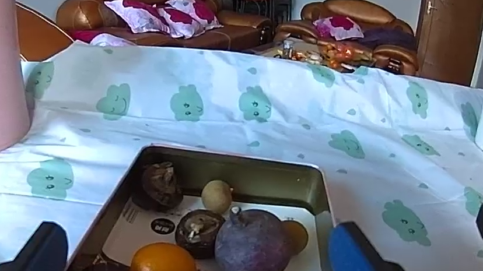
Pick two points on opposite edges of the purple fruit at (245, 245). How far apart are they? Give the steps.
Physical span ≈ 4.7 cm
Edges: (215, 243), (292, 249)
Span in pixels = √((292 - 215)² + (249 - 243)²) = 77 px
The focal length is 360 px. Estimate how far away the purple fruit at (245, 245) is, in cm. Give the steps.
Distance from the camera = focal length · physical span / span in pixels = 360 · 4.7 / 77 = 22.0 cm
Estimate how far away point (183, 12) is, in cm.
296.5
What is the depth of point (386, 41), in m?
3.278
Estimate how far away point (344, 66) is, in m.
2.055
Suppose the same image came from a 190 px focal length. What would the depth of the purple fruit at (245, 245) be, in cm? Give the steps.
Distance from the camera = focal length · physical span / span in pixels = 190 · 4.7 / 77 = 11.6 cm
